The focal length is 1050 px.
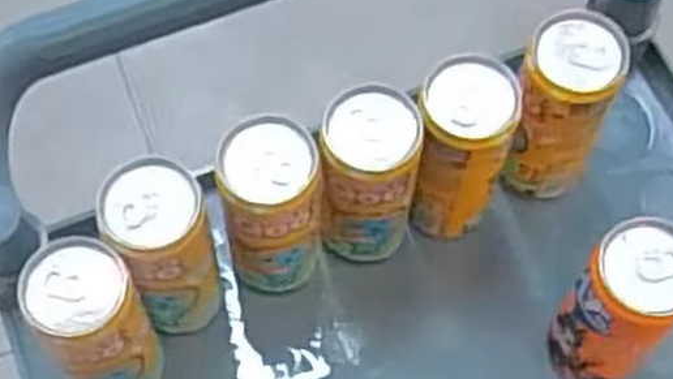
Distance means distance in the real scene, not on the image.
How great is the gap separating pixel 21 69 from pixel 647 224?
368mm

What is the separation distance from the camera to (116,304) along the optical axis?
0.528 m

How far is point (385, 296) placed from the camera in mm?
696

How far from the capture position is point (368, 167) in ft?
1.861

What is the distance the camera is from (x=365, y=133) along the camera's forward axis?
0.577 meters

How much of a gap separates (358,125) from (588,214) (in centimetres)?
20.5

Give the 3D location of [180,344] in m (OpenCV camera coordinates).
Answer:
(-0.107, 0.107, 0.717)

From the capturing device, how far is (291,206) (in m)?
0.561

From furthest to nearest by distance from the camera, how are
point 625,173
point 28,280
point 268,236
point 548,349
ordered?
1. point 625,173
2. point 548,349
3. point 268,236
4. point 28,280

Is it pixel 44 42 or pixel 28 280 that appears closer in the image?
pixel 28 280

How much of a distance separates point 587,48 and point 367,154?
0.141 m

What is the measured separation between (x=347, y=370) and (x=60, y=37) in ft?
0.887

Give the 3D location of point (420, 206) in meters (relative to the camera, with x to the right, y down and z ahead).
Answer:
(0.053, 0.011, 0.661)

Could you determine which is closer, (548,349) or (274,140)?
(274,140)

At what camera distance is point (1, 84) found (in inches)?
24.67

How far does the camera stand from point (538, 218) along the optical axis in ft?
2.294

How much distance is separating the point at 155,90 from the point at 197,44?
0.136ft

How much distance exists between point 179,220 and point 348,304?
0.182m

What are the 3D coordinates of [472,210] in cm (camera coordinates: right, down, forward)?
(8.5, 1.3, 65.7)

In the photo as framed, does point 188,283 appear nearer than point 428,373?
Yes

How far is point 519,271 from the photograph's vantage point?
684 millimetres

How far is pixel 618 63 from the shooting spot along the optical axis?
589 mm

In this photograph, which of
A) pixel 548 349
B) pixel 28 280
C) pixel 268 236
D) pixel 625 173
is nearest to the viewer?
pixel 28 280
